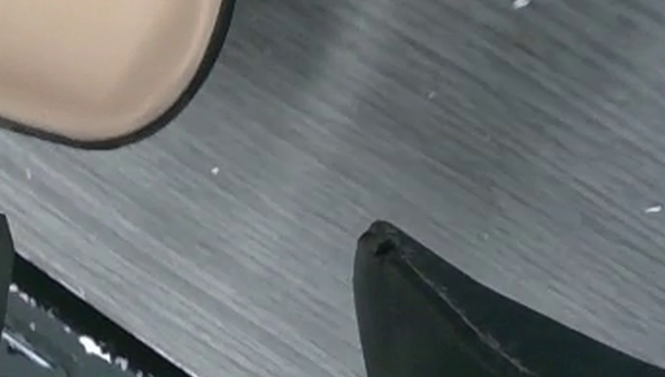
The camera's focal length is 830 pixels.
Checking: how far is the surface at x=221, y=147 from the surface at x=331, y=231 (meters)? Roughly 0.03 m in a straight line.
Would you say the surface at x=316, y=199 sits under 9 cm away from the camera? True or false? False.
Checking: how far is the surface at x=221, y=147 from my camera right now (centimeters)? Around 19 cm.
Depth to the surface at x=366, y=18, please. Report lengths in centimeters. That's 17 cm.
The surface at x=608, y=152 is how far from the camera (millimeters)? I'd say 175 mm.
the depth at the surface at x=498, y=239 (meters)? About 0.19 m.
